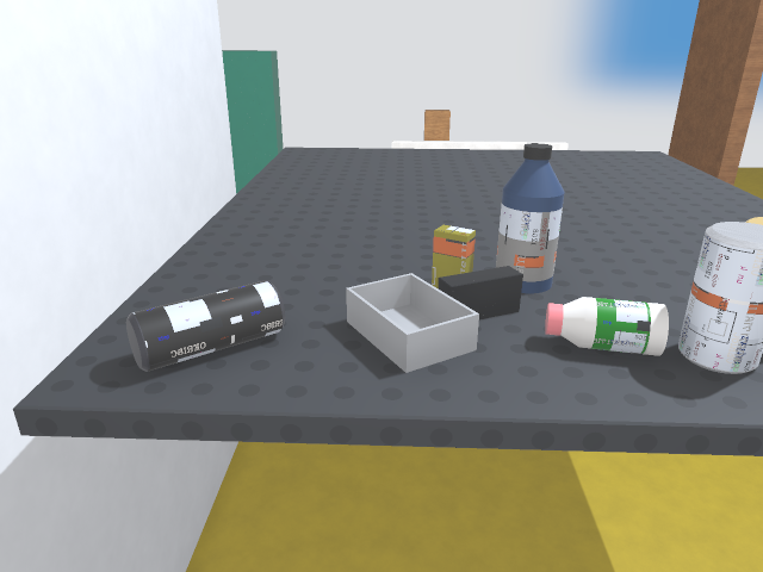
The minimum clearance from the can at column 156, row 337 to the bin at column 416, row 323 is 2.6 in.
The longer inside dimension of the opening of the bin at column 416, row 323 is 4.2 in.
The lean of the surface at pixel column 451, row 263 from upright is 0 degrees.
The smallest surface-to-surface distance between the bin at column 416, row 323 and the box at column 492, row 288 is 0.2 in.
